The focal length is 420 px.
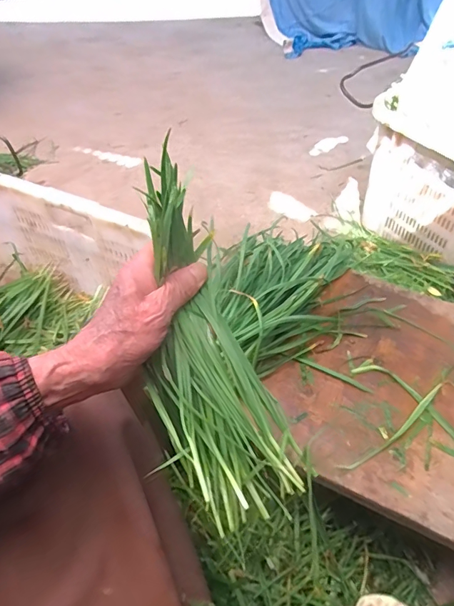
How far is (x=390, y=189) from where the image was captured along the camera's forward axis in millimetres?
1062

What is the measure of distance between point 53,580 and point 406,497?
1.250 feet

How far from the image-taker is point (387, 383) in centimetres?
59.4

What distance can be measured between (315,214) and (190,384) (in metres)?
1.05

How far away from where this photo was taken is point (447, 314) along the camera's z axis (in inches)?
26.52

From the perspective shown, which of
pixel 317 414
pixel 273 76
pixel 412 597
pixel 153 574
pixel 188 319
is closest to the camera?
pixel 188 319

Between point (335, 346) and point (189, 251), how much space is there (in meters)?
0.35

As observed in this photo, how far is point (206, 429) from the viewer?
0.32 m

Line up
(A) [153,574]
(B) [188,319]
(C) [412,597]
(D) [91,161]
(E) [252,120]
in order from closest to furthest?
(B) [188,319]
(A) [153,574]
(C) [412,597]
(D) [91,161]
(E) [252,120]

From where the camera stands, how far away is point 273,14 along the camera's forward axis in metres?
2.27

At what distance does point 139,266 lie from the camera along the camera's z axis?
0.34 m

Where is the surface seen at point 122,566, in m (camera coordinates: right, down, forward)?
(-0.095, 0.238, 0.383)

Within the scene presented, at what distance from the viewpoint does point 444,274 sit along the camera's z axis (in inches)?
38.77

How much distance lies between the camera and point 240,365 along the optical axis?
1.083ft

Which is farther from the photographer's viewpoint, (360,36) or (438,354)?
(360,36)

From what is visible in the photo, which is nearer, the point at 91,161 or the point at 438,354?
the point at 438,354

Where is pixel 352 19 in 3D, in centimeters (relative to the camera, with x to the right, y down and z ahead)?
(62.1, -139.6, 208.5)

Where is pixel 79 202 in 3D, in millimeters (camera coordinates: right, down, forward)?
(-263, -179, 753)

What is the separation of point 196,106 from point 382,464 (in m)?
1.66

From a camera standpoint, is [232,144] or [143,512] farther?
[232,144]

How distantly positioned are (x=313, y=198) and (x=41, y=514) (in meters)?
1.19

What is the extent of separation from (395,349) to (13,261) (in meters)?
0.79

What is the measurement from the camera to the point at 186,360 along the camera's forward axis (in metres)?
0.33
